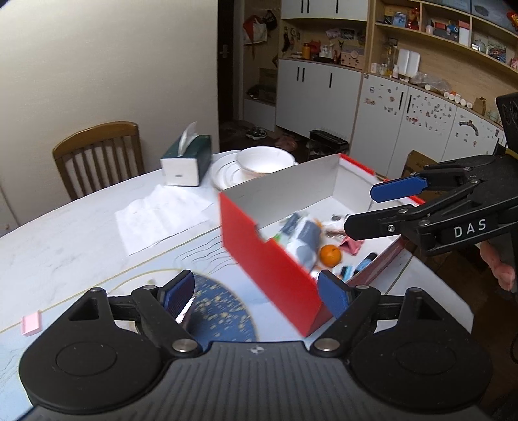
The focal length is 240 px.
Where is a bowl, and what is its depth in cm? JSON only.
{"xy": [256, 161], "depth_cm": 49.6}
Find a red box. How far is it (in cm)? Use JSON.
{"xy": [330, 185], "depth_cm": 49.9}
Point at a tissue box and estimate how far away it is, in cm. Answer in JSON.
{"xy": [186, 170], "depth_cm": 51.5}
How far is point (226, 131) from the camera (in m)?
2.877
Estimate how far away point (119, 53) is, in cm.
78.6
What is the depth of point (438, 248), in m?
0.107
